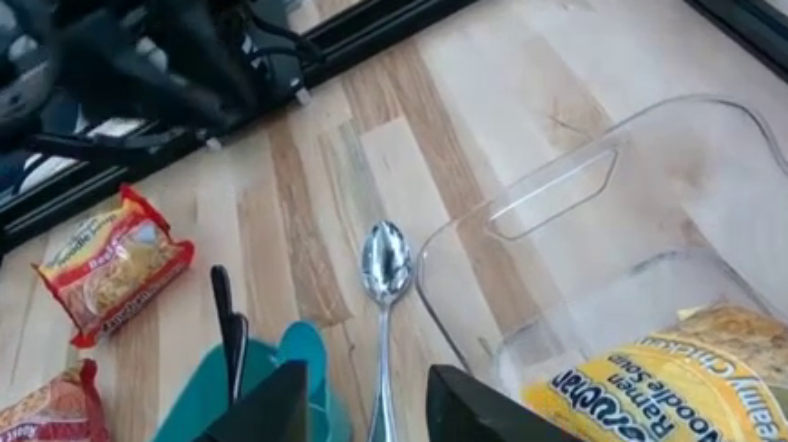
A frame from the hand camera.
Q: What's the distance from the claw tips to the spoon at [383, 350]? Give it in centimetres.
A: 29.5
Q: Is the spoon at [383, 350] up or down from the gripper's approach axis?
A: down
